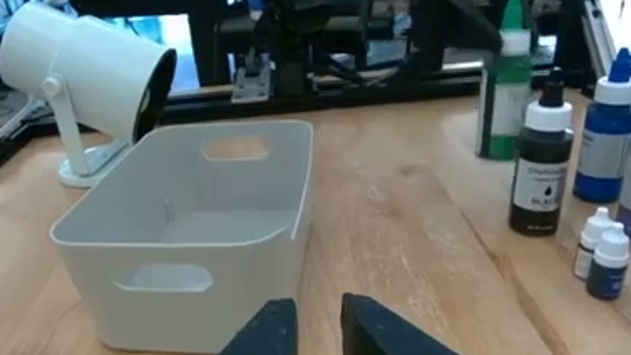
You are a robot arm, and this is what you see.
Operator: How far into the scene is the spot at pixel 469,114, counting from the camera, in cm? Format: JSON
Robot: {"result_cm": 70.3}
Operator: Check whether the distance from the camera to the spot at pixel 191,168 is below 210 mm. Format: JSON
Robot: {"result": false}
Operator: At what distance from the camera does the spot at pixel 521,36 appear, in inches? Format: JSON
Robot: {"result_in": 16.5}
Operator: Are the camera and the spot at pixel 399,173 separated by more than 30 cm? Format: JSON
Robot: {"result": true}
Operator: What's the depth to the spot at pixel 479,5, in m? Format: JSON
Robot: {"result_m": 0.467}
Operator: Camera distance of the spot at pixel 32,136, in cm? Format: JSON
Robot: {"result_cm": 73.2}
